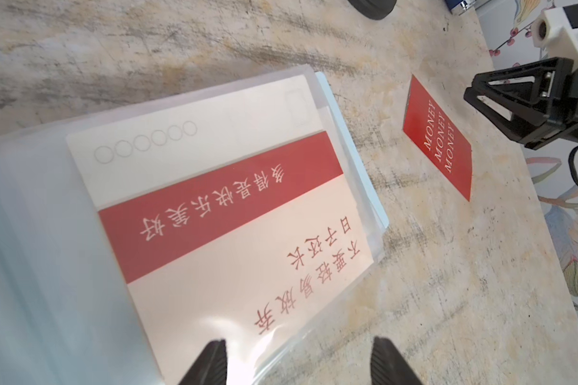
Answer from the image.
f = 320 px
Query: Which way would a fan aimed from the red strip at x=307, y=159 at the red card at x=431, y=130 push the air, right or left as seen by the camera?
Result: Right
Query: A card covers exactly one half of the image, left or right. Which half must it be if the red card at x=431, y=130 is hidden?
Result: Right
